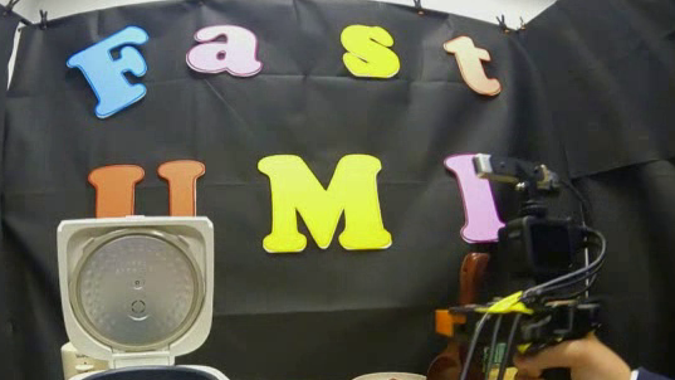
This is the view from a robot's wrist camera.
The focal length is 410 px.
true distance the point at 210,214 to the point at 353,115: 19.8 inches
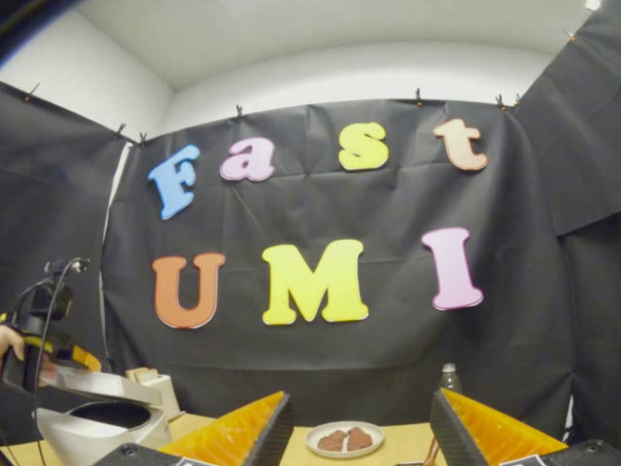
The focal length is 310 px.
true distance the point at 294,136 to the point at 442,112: 27.1 inches
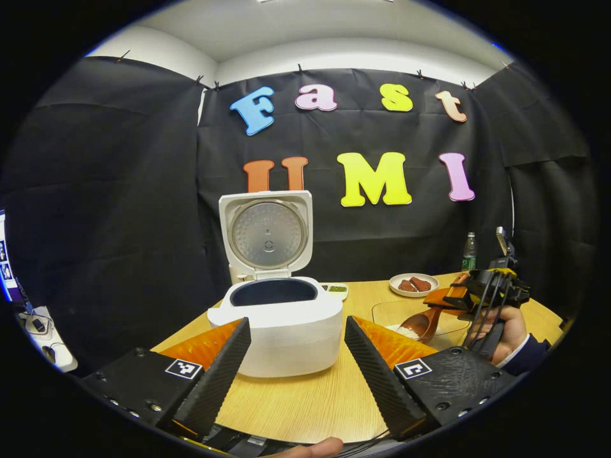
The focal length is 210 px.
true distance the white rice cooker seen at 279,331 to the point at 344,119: 39.0 inches
